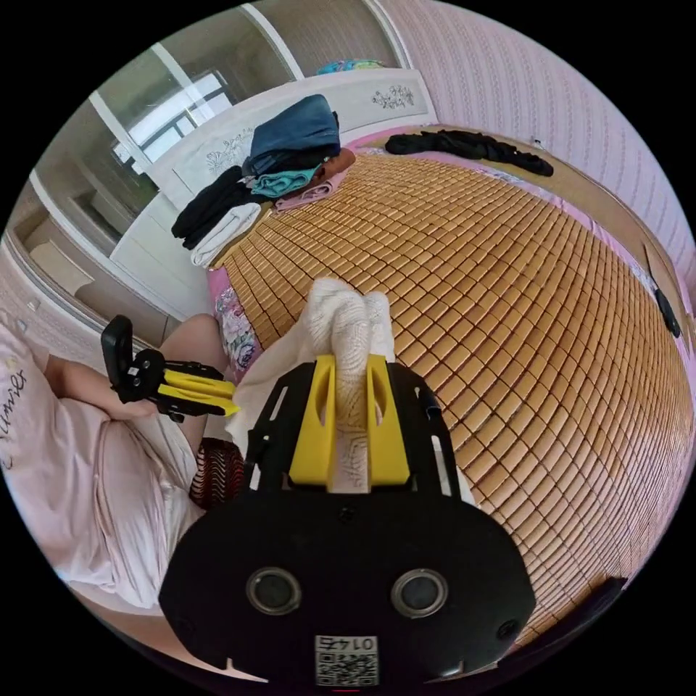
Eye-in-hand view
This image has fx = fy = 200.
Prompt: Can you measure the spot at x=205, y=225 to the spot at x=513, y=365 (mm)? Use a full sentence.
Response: A string stretched from the spot at x=205, y=225 to the spot at x=513, y=365 would measure 823 millimeters.

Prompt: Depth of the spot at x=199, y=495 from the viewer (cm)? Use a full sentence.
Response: Looking through the camera, the spot at x=199, y=495 is about 29.2 centimeters away.

